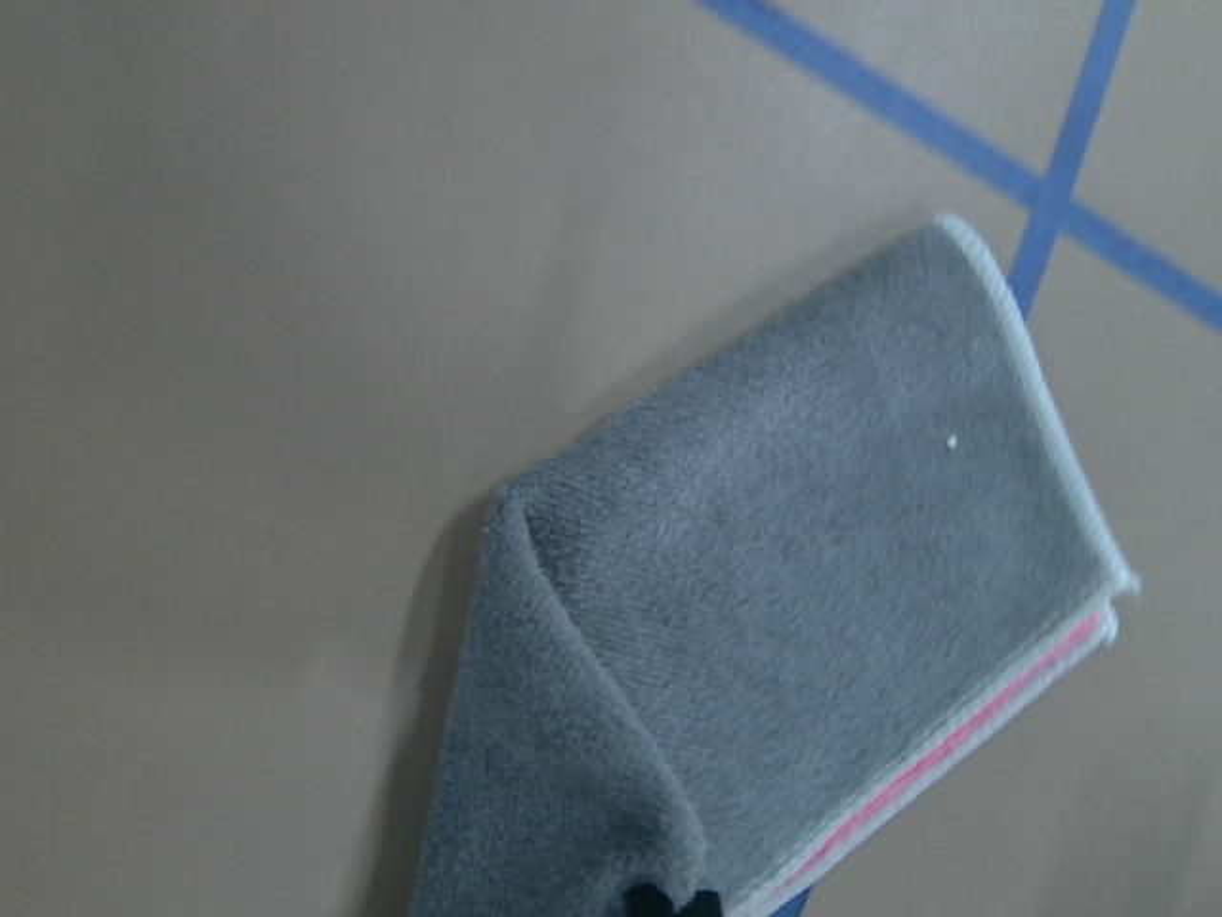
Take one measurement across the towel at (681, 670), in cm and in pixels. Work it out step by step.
Physical size ≈ 19.0 cm
Opposite edges: (428, 828), (1065, 432)
Size in the image = √((1065 - 428)² + (828 - 432)²) = 750 px
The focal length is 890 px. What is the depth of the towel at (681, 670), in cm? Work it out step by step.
Depth = focal length × physical size / size in the image = 890 × 19.0 / 750 = 22.5 cm
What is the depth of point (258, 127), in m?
0.190
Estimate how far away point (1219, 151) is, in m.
0.259
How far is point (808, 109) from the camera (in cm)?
22.4
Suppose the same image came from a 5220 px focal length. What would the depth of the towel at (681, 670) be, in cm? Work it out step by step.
Depth = focal length × physical size / size in the image = 5220 × 19.0 / 750 = 132.2 cm
